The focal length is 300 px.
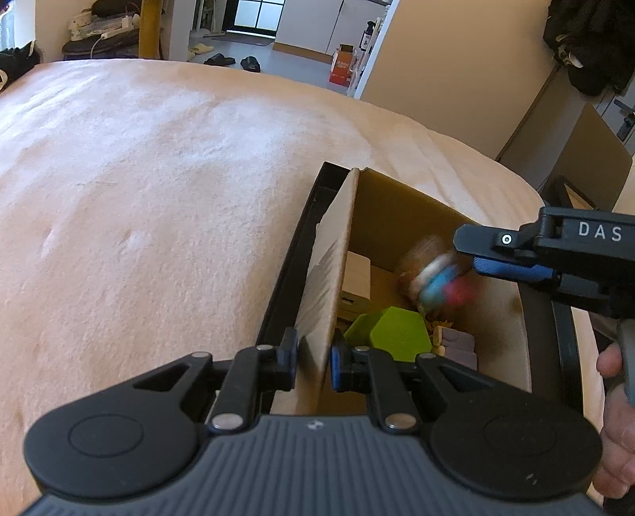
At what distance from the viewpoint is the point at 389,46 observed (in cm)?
112.8

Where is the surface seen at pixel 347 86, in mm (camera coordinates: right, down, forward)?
(239, -1286, 1861)

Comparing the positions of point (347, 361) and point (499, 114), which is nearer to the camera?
point (347, 361)

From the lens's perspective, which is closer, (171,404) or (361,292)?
(171,404)

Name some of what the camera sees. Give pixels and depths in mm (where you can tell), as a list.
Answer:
- cardboard box (329, 273)
- bed (139, 197): 272 mm

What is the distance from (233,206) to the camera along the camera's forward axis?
0.966 feet

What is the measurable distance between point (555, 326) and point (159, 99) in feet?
2.493

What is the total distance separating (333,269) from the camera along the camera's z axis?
0.509 ft

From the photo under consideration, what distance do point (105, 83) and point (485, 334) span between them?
783mm

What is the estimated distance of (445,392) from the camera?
0.224ft

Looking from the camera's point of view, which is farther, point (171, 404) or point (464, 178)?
point (464, 178)

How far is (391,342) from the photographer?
0.611 feet

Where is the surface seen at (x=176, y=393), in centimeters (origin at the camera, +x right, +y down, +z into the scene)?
(-3.6, 3.4, 6.6)

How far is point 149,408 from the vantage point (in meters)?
0.058

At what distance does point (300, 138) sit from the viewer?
415 mm

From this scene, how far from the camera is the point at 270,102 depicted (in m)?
0.480

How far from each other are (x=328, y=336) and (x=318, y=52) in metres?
2.793

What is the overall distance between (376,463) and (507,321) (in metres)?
0.202
